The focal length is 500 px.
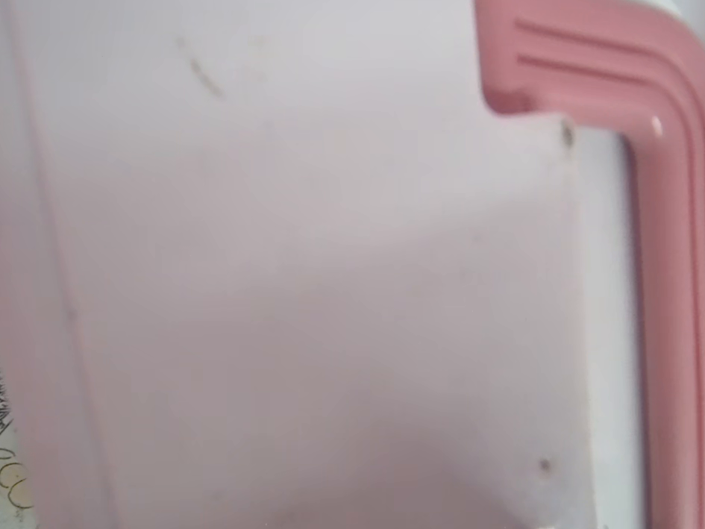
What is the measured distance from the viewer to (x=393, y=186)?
0.206 feet

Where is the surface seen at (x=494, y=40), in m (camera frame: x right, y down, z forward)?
(0.019, -0.028, 0.070)

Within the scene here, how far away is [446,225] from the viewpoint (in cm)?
6.6

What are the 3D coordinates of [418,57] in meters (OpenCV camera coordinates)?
(0.008, -0.023, 0.064)

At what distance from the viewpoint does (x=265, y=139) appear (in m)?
0.06

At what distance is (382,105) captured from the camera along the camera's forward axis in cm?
6.2

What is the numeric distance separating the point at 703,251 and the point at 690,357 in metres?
0.02

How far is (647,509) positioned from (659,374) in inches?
1.15

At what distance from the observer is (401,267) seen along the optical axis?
6.4 cm

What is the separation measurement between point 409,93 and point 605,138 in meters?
0.04

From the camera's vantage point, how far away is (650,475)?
100 mm

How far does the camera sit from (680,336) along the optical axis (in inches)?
3.63

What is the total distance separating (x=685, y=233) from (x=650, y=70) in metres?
0.03

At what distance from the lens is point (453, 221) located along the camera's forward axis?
6.6cm

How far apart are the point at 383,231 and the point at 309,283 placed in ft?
0.04

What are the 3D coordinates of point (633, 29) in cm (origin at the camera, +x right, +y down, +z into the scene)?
(4.3, -3.3, 7.9)

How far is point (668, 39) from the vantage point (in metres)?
0.08

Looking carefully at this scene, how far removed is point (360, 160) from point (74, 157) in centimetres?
3.1
